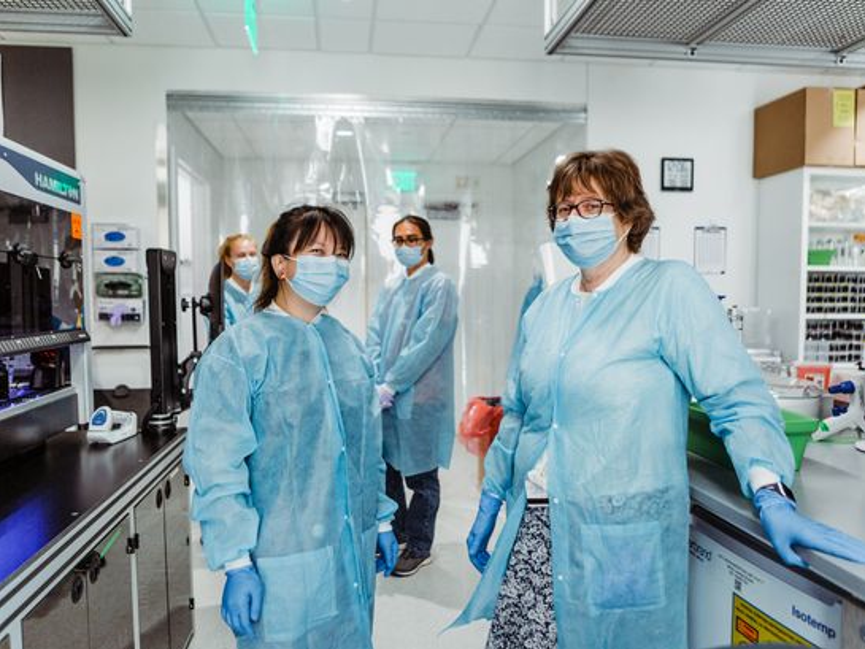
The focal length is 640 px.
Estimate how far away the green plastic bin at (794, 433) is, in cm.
146.6
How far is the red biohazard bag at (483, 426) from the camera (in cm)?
385.7
